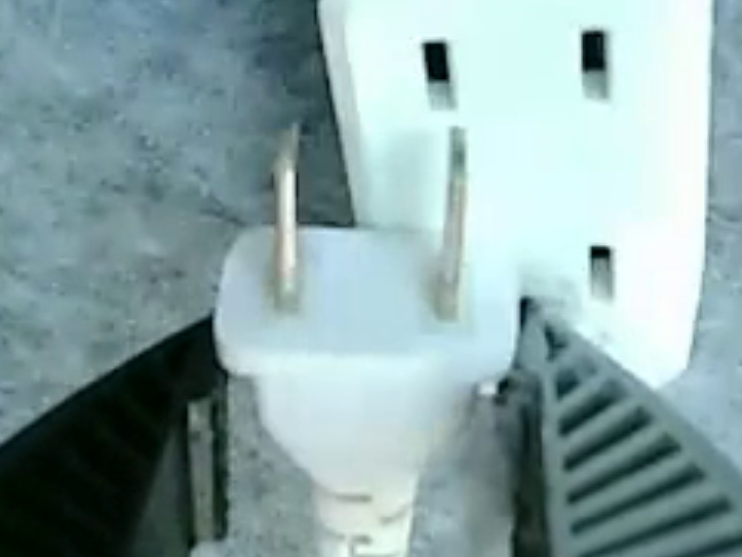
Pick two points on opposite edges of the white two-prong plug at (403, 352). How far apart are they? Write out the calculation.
True size ≈ 2.6 cm
Endpoints: (220, 352), (512, 352)
Apparent size = 512 − 220 = 292 px
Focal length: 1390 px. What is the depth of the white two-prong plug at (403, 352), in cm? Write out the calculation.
Depth = focal length × true size / apparent size = 1390 × 2.6 / 292 = 12.4 cm
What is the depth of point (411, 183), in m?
0.125
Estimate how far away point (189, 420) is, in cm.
12.3
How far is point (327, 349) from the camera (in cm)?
12.1
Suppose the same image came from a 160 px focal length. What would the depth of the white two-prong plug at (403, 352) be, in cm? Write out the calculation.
Depth = focal length × true size / apparent size = 160 × 2.6 / 292 = 1.4 cm
